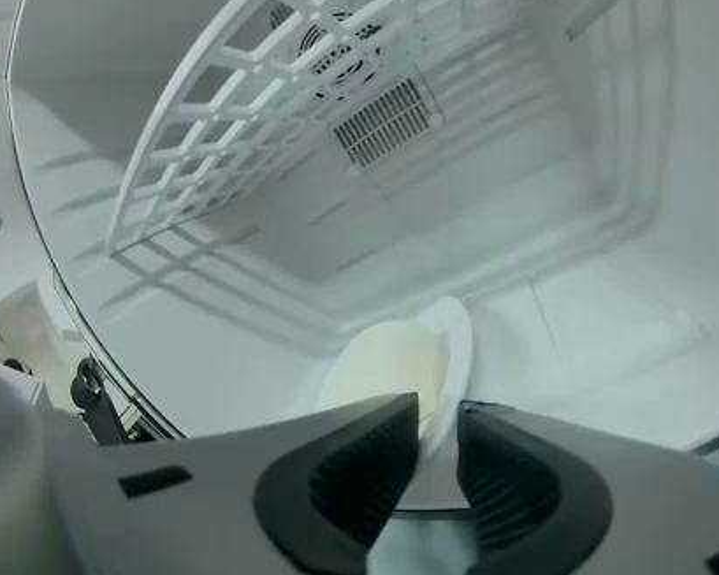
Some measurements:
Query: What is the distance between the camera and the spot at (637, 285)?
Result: 4.3 in
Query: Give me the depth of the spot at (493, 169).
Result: 7.8 in
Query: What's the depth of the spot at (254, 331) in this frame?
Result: 9.9 in
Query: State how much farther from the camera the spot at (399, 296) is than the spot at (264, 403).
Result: 2.4 in
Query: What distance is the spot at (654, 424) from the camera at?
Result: 2.4 in
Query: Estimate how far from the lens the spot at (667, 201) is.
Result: 3.7 in
